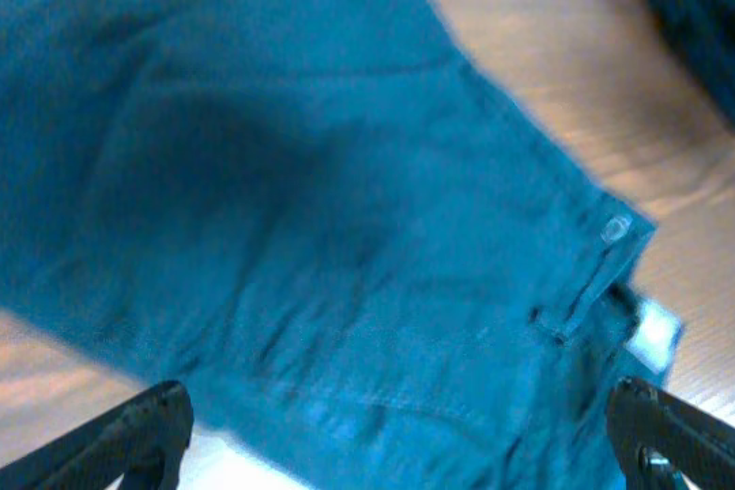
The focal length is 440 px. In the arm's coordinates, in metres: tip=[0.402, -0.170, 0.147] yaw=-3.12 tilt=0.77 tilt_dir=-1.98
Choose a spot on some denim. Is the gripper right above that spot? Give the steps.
Denim: pixel (281, 215)
Going straight down, the gripper lands at: (287, 368)
Offset right in the image ≈ -0.009 m
Offset up in the image ≈ 0.083 m
Image right, in the arm's axes = (cos(yaw), sin(yaw)) = (cos(-3.12), sin(-3.12)) = (-1.000, -0.022)
Image up, in the arm's axes = (-sin(yaw), cos(yaw)) = (0.022, -1.000)
Move = offset right × image right + offset up × image up = -0.009 × (-1.000, -0.022) + 0.083 × (0.022, -1.000) = (0.011, -0.083) m
Target = tip + move = (0.402, -0.170) + (0.011, -0.083) = (0.413, -0.253) m
Length of the move = √(0.011² + (-0.083)²) = 0.084 m
Lined up (within 0.02 m)? 0.084 ≥ 0.02, so no
